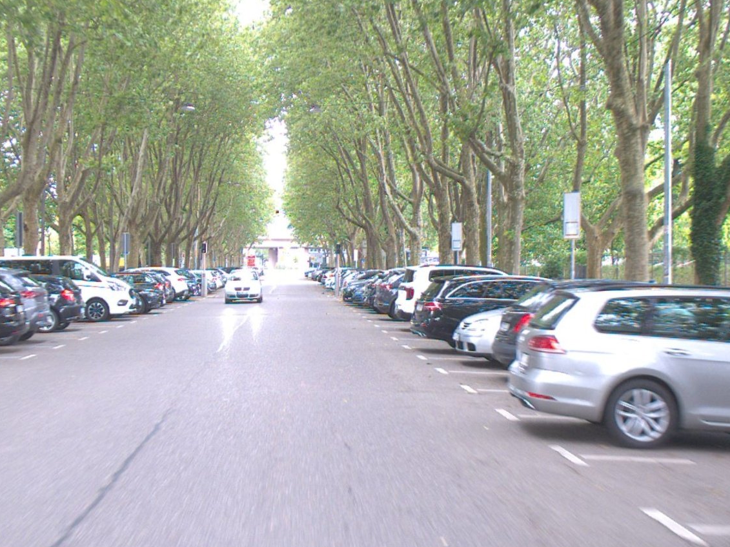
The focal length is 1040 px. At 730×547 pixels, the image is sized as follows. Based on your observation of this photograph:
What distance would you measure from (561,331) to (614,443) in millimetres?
1087

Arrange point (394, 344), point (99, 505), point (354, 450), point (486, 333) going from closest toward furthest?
point (99, 505) < point (354, 450) < point (486, 333) < point (394, 344)

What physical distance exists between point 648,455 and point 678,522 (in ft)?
8.36

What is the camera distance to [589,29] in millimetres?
24263

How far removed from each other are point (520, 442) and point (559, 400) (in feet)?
1.74

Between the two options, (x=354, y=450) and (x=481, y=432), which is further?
(x=481, y=432)

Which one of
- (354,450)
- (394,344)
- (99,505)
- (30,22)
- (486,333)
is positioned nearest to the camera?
(99,505)

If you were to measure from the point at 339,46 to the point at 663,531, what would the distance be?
45.3 metres

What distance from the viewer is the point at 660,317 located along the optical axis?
9786 mm

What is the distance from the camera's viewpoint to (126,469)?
7944 mm

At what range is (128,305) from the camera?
31.5 m

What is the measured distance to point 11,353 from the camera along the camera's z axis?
19.4 m

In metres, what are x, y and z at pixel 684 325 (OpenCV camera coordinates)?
(2.92, 0.45, 9.68)

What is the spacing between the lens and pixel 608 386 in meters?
9.55

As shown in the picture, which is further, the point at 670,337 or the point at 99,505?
the point at 670,337

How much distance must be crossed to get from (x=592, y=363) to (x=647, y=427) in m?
0.74

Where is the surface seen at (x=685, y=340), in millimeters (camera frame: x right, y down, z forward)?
(2908, 580, 9598)

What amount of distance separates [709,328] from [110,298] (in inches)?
912

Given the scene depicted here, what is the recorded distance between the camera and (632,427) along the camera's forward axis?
9.56 meters

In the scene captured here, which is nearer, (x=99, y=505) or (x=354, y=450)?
(x=99, y=505)

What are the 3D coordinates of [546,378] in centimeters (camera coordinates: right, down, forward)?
(166, 92, 967)

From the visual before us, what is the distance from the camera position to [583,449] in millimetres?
9293

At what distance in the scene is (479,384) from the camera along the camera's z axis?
47.6 ft
